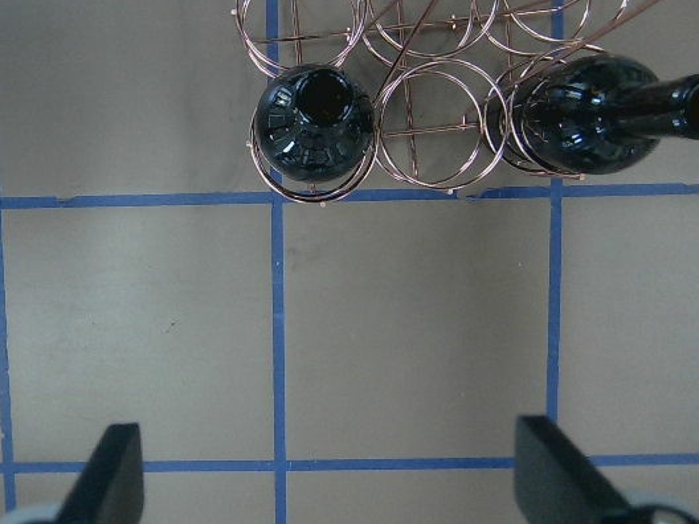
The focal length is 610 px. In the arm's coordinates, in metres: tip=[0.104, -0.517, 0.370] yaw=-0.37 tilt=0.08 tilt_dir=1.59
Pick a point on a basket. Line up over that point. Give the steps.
Basket: at (433, 21)
Going straight down, the gripper lands at: (307, 265)
Gap right in the image ≈ 0.108 m
Gap up in the image ≈ 0.205 m
Image right, in the arm's axes = (cos(yaw), sin(yaw)) = (cos(-0.37), sin(-0.37)) = (0.932, -0.362)
Image up, in the arm's axes = (-sin(yaw), cos(yaw)) = (0.362, 0.932)
Move = gap right * image right + gap up * image up = 0.108 * (0.932, -0.362) + 0.205 * (0.362, 0.932) = (0.175, 0.152) m
Target = tip + move = (0.104, -0.517) + (0.175, 0.152) = (0.279, -0.365) m
Distance to move = sqrt(0.175^2 + 0.152^2) = 0.232 m
Lined up already (within 0.02 m)? 0.232 >= 0.02, so no
